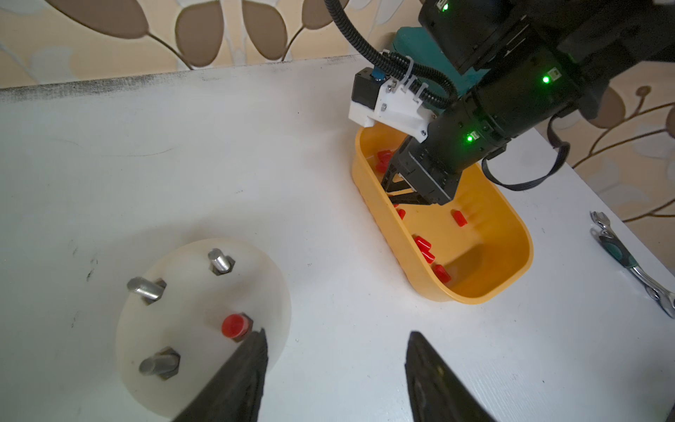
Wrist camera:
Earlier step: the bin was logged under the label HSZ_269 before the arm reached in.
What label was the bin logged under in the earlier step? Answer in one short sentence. The bin was logged under the label HSZ_269.
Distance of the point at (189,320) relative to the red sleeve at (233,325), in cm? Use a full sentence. distance from the red sleeve at (233,325) to the point at (189,320) is roughly 3.2 centimeters
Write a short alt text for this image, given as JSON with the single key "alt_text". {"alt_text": "Robot arm reaching into a yellow-orange bin of small red pieces beside a white disc with metal posts"}
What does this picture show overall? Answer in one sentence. A black robot arm reaches into a container of small pieces on a white table, with a round disc holding upright metal posts nearby.
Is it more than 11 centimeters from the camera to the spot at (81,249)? yes
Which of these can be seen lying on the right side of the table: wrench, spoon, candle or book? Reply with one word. Wrench
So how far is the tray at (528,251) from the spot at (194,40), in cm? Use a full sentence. Measured in 3D, the distance from the tray at (528,251) to the spot at (194,40) is 55.1 centimeters.
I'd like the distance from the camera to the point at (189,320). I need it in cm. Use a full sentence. The camera sees the point at (189,320) at a depth of 13.7 centimeters.
